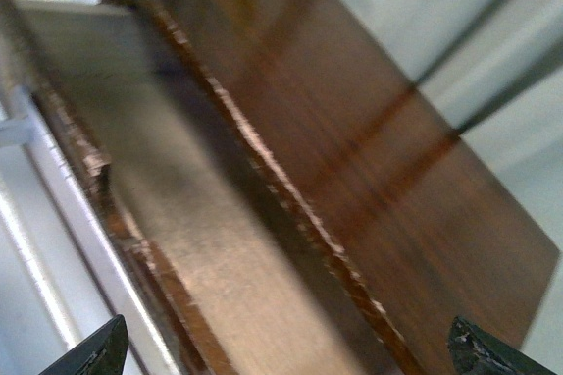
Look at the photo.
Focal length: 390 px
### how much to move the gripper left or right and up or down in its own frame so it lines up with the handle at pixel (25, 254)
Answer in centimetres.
11.0 cm left, then 2.4 cm down.

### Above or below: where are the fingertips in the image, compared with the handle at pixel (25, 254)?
Below.

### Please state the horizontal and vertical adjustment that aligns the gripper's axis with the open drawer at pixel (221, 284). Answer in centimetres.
2.7 cm left, then 8.5 cm down.

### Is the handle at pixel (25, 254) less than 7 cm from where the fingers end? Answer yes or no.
No.

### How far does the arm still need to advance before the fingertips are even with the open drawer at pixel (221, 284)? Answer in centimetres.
13.3 cm.

